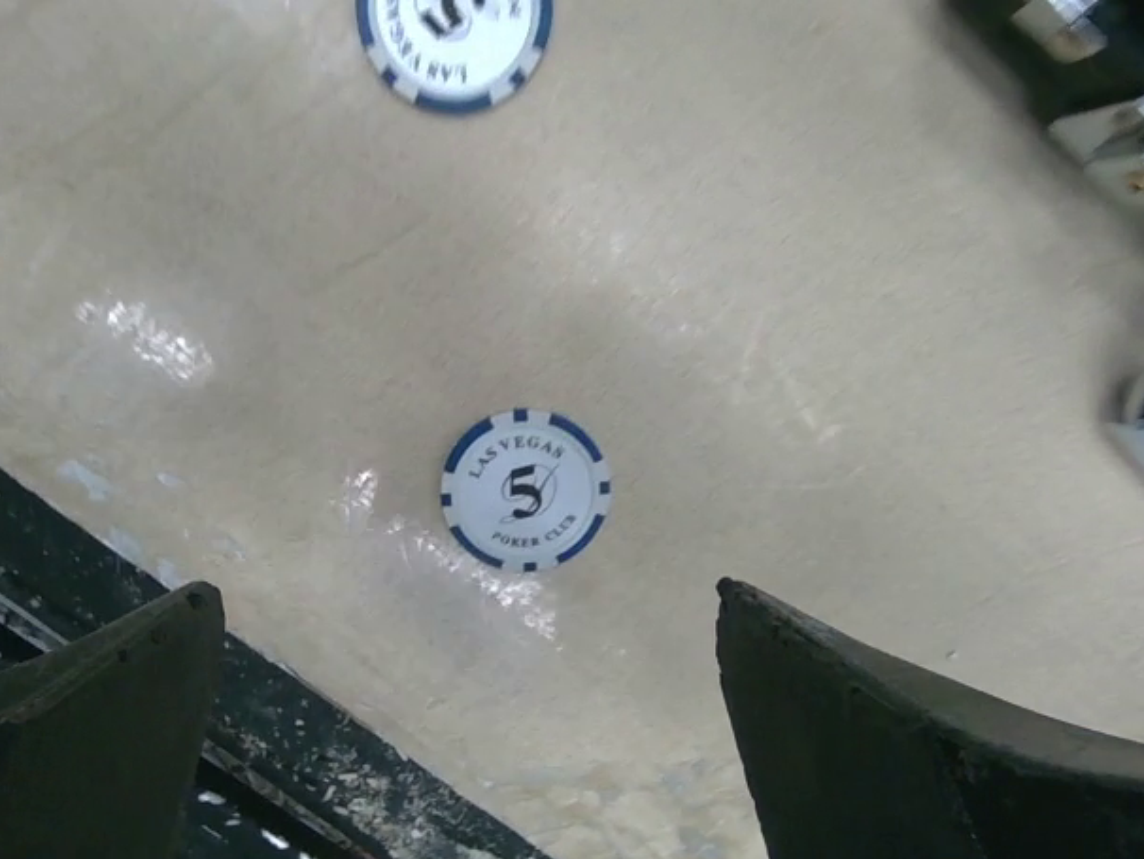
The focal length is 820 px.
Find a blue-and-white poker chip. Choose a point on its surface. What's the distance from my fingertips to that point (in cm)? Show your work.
Where the fingertips would meet: pixel (469, 609), depth ≈ 14.8 cm
Blue-and-white poker chip: pixel (455, 48), depth ≈ 16.7 cm
Ahead = object depth - fingertip depth = 16.7 - 14.8 = 1.9 cm
Right of the fingertips ≈ -0.3 cm
Down from the fingertips ≈ -11.1 cm
Distance = sqrt(ahead^2 + right^2 + down^2) = sqrt(1.9^2 + (-0.3)^2 + (-11.1)^2) = 11.3 cm
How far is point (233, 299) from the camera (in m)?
0.183
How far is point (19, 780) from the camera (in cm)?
8.2
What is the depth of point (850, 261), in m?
0.183
